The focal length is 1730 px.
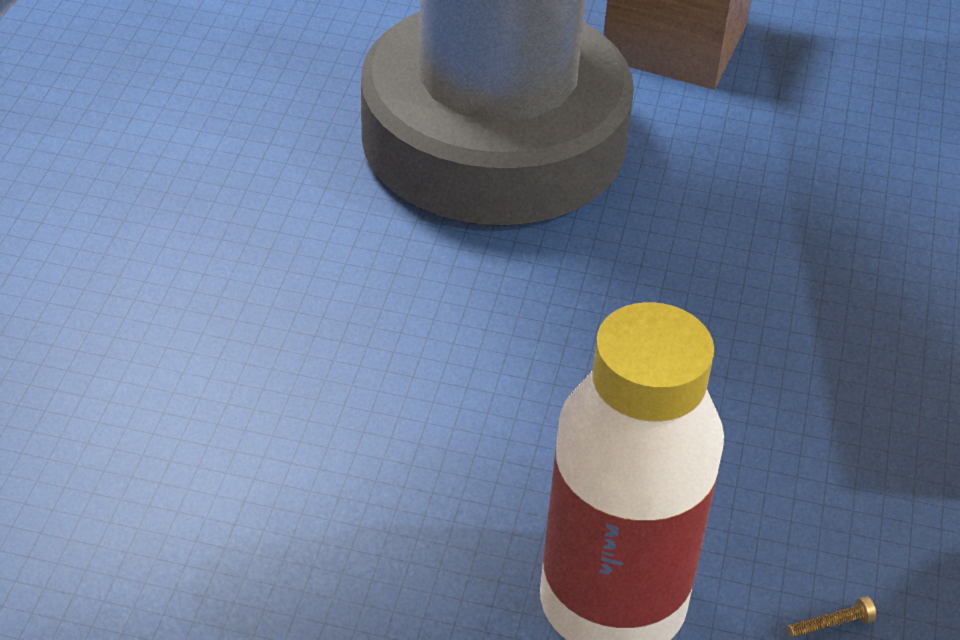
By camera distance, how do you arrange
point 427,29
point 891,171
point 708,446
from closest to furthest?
point 708,446 < point 427,29 < point 891,171

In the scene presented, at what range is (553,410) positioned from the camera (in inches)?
22.46

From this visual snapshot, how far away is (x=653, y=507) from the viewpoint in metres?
0.454

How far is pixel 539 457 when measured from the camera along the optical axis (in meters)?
0.556

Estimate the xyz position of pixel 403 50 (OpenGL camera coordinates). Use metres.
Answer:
(-0.029, 0.101, -0.646)

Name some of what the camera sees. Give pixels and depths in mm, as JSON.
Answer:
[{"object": "bottle", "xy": [632, 480], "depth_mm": 449}]

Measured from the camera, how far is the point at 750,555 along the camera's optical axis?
20.94 inches

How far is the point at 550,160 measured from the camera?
0.611 m

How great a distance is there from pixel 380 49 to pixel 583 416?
0.239m

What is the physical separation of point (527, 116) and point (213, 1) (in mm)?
175

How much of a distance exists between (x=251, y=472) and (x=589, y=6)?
284mm

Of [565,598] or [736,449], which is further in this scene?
[736,449]

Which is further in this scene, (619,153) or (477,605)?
(619,153)

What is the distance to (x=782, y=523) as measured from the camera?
0.541 m

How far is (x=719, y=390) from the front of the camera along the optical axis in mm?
580

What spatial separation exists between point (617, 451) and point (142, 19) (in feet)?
1.160

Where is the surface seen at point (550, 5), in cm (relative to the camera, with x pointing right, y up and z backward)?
(2.4, 10.7, -59.0)

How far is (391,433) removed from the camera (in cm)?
56.0
